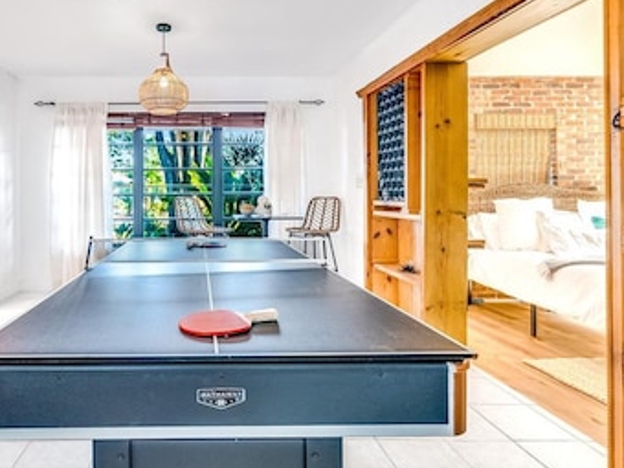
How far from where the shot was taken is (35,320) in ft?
4.44

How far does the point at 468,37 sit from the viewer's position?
309 centimetres

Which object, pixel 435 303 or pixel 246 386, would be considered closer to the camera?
pixel 246 386

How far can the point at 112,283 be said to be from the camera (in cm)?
196

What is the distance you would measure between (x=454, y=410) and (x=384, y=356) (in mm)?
199

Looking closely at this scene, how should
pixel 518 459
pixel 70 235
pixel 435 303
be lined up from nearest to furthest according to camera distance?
1. pixel 518 459
2. pixel 435 303
3. pixel 70 235

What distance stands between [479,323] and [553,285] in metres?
0.85

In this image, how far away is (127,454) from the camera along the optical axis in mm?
1213

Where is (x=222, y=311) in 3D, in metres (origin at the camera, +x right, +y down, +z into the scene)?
(-0.26, 0.22, 1.43)

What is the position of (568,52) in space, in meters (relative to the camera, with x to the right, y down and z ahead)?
(2.49, -1.87, 5.57)

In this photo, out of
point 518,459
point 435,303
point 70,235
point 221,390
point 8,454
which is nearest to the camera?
point 221,390

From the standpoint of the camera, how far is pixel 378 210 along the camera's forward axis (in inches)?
185

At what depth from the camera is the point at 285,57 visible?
4965 millimetres

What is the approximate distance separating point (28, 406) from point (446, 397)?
36.7 inches

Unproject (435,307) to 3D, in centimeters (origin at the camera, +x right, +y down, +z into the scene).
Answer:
(79, 48, 373)

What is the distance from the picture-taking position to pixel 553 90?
5.93 meters

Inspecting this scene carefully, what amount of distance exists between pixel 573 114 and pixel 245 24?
3.92 m

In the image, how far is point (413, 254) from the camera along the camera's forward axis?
13.8 feet

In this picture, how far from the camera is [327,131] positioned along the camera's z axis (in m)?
6.01

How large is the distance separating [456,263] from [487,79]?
9.54ft

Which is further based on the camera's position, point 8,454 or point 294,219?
point 294,219

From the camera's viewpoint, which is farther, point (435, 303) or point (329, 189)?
point (329, 189)

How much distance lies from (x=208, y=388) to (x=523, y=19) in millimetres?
2612
